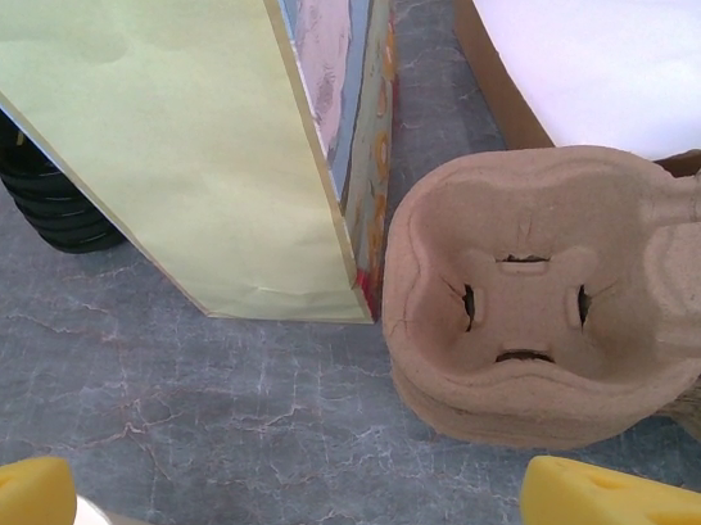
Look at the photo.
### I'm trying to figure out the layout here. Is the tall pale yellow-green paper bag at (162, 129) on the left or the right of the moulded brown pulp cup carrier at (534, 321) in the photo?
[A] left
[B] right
A

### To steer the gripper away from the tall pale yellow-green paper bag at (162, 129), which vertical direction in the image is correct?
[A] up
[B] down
B

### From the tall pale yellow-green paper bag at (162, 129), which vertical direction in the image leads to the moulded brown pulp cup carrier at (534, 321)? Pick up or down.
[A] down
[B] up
A

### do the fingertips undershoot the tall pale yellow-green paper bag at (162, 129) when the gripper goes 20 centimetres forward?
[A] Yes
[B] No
B

